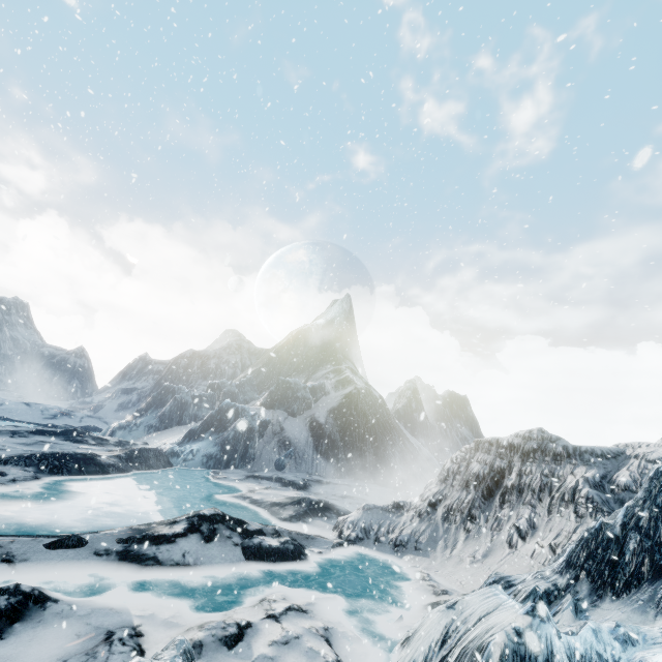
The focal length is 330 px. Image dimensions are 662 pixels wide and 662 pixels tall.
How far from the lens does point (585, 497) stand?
34.8ft

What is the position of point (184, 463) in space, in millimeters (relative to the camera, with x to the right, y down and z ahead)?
(-11649, 10579, 26344)

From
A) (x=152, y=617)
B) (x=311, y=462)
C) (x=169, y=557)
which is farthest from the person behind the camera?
(x=311, y=462)

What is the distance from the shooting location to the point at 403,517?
44.7 ft

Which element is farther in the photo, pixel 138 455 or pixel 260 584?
pixel 138 455

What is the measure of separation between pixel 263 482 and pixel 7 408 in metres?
50.3

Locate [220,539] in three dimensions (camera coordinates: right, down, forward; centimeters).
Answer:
(-317, 601, 954)

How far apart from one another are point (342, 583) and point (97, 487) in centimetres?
1365

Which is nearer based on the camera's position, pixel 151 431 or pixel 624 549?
pixel 624 549

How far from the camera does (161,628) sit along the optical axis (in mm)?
5723

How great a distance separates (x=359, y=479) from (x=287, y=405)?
39.4 ft

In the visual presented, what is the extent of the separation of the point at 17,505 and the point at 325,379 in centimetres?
3742

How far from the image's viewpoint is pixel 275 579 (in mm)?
8859

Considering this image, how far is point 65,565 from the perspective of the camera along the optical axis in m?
7.42

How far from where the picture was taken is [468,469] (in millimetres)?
14172

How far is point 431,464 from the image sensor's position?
42781mm

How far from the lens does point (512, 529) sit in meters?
11.2

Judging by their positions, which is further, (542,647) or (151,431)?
(151,431)

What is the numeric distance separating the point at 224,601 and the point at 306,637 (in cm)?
267

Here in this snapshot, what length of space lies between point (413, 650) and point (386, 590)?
3.84 meters

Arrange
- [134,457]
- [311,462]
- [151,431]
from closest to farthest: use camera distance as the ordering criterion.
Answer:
[134,457], [311,462], [151,431]

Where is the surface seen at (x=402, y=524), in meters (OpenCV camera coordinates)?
(2.86, 7.73, 13.19)

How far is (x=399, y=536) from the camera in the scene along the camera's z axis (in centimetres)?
1233
